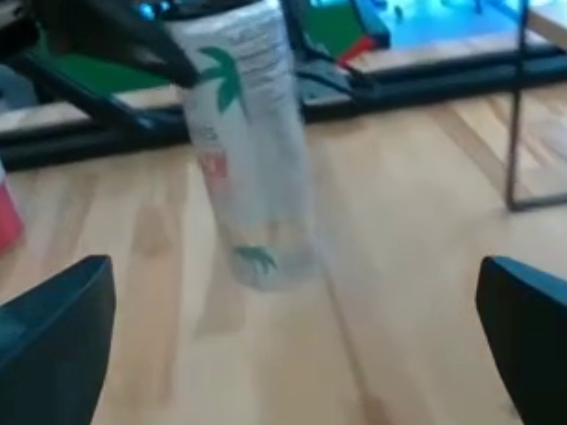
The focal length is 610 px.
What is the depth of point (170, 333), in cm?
37.3
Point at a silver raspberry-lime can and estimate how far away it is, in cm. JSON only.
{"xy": [241, 104], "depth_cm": 29.3}
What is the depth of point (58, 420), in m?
0.08
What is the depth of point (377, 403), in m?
0.30
